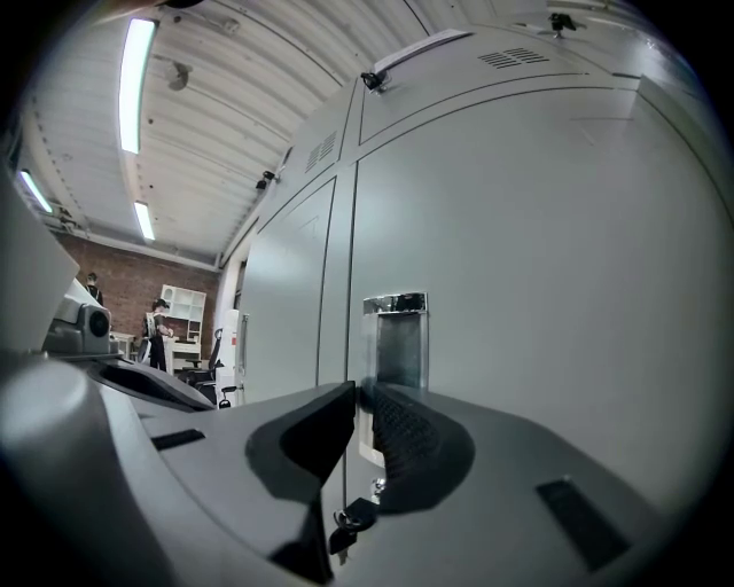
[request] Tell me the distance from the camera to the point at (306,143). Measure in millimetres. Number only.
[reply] 283
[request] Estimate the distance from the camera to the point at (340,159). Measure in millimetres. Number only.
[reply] 175
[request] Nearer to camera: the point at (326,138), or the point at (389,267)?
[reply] point at (389,267)
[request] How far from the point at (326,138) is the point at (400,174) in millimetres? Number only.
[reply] 225
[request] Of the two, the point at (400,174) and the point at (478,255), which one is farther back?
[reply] point at (400,174)
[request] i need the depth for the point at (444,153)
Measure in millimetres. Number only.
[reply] 92
